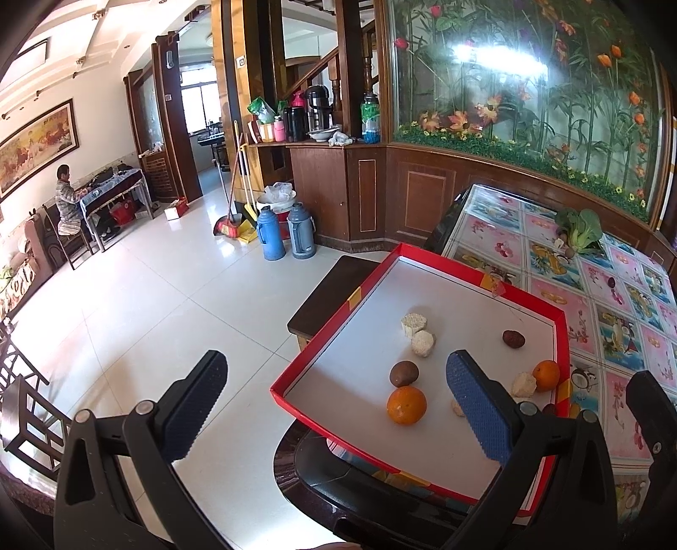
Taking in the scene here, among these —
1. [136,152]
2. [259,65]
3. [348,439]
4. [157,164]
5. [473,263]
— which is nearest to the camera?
[348,439]

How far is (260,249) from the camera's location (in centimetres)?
188.2

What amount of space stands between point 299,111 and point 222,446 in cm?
181.1

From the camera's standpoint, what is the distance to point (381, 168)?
141.7cm

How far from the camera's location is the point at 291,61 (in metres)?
4.055

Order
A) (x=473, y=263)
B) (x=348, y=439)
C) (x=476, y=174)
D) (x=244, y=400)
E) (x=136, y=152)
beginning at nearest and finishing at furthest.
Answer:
1. (x=348, y=439)
2. (x=473, y=263)
3. (x=244, y=400)
4. (x=476, y=174)
5. (x=136, y=152)

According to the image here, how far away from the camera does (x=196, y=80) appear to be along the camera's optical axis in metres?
3.377

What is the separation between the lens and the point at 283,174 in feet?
6.565

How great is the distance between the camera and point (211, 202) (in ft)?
9.401

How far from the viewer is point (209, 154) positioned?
375.4cm

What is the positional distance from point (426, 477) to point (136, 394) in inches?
55.32

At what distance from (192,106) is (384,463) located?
556.1cm

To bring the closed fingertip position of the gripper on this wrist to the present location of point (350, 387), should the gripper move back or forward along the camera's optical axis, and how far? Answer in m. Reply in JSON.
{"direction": "forward", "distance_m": 0.089}

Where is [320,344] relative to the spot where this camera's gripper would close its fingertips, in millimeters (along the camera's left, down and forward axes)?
(14, 28, 113)

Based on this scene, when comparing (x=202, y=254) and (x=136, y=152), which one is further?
(x=136, y=152)

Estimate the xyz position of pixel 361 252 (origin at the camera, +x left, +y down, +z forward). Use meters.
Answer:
(-0.172, -0.179, 1.742)

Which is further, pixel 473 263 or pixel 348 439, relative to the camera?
pixel 473 263

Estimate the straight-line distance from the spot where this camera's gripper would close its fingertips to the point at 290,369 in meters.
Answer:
0.099

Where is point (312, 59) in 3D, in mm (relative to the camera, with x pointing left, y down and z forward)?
(485, -4547, 3936)

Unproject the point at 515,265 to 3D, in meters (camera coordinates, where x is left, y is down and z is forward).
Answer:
(-0.309, -0.022, 0.369)

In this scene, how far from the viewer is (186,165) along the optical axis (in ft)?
9.084

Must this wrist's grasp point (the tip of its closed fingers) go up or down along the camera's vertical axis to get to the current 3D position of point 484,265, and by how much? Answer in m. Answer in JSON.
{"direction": "up", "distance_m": 0.056}

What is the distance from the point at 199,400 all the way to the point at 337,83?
177.2 centimetres

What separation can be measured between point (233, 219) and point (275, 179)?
0.509m

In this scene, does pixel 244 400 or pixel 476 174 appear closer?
pixel 244 400

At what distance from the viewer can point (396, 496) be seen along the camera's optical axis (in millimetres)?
145

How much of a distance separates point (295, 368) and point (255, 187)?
2.005m
